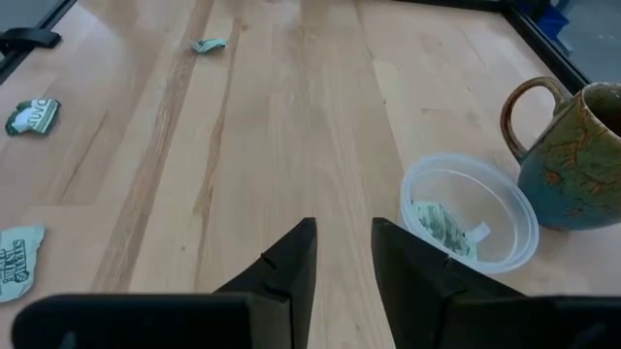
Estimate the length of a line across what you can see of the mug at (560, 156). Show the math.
Real size ≈ 12.9 cm
Edges: (560, 83), (560, 229)
Size in pixels = 229 - 83 = 146 px
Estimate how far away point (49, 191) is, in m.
0.257
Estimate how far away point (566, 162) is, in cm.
24.2
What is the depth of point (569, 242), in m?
0.289
